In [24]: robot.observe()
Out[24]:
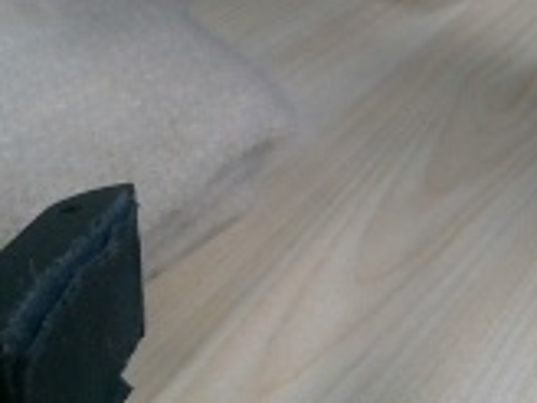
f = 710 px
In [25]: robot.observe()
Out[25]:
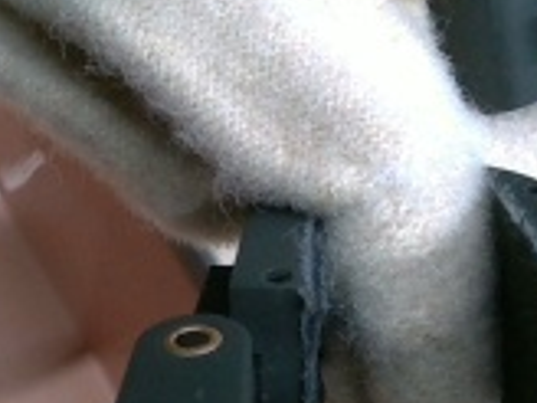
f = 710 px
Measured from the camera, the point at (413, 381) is 0.088 meters away.
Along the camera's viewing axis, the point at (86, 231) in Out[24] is 0.086 meters out.
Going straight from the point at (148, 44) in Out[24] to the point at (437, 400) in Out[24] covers 0.112 meters.
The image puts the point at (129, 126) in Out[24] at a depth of 0.166 meters.
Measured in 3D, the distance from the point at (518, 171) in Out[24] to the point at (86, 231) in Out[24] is 0.168 meters.
